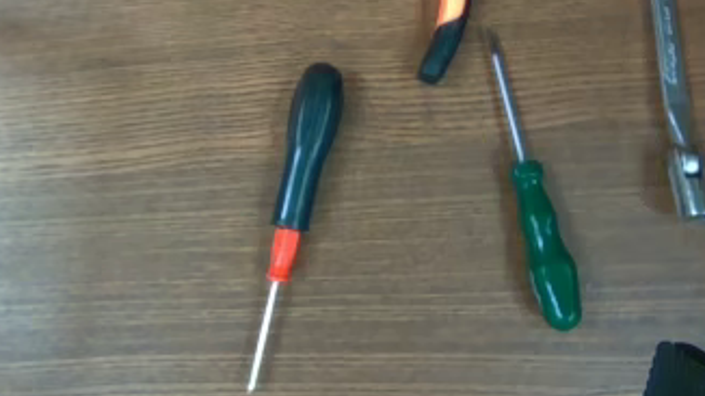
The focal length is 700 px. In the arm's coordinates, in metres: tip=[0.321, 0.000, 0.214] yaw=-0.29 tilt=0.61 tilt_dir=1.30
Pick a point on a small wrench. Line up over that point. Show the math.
Small wrench: at (669, 53)
Spot straight below the gripper: (313, 284)
Offset right in the image ≈ 0.167 m
Offset up in the image ≈ 0.106 m
Image right, in the arm's axes = (cos(yaw), sin(yaw)) = (cos(-0.29), sin(-0.29)) = (0.958, -0.286)
Image up, in the arm's axes = (-sin(yaw), cos(yaw)) = (0.286, 0.958)
Move = offset right × image right + offset up × image up = 0.167 × (0.958, -0.286) + 0.106 × (0.286, 0.958) = (0.190, 0.054) m
Target = tip + move = (0.321, 0.000) + (0.190, 0.054) = (0.511, 0.054) m
Length of the move = √(0.190² + 0.054²) = 0.198 m
Lined up before moving (within 0.02 m)? 0.198 ≥ 0.02, so no
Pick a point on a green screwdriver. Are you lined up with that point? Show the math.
Green screwdriver: at (541, 236)
Spot straight below the gripper: (313, 284)
Offset right in the image ≈ 0.099 m
Offset up in the image ≈ 0.021 m
Image right, in the arm's axes = (cos(yaw), sin(yaw)) = (cos(-0.29), sin(-0.29)) = (0.958, -0.286)
Image up, in the arm's axes = (-sin(yaw), cos(yaw)) = (0.286, 0.958)
Move = offset right × image right + offset up × image up = 0.099 × (0.958, -0.286) + 0.021 × (0.286, 0.958) = (0.101, -0.008) m
Target = tip + move = (0.321, 0.000) + (0.101, -0.008) = (0.422, -0.008) m
Length of the move = √(0.101² + (-0.008)²) = 0.101 m
Lined up (within 0.02 m)? 0.101 ≥ 0.02, so no
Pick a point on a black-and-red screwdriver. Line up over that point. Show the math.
Black-and-red screwdriver: at (299, 172)
Spot straight below the gripper: (313, 284)
Offset right in the image ≈ -0.005 m
Offset up in the image ≈ 0.050 m
Image right, in the arm's axes = (cos(yaw), sin(yaw)) = (cos(-0.29), sin(-0.29)) = (0.958, -0.286)
Image up, in the arm's axes = (-sin(yaw), cos(yaw)) = (0.286, 0.958)
Move = offset right × image right + offset up × image up = -0.005 × (0.958, -0.286) + 0.050 × (0.286, 0.958) = (0.010, 0.049) m
Target = tip + move = (0.321, 0.000) + (0.010, 0.049) = (0.331, 0.049) m
Length of the move = √(0.010² + 0.049²) = 0.050 m
Lined up before moving (within 0.02 m)? 0.050 ≥ 0.02, so no
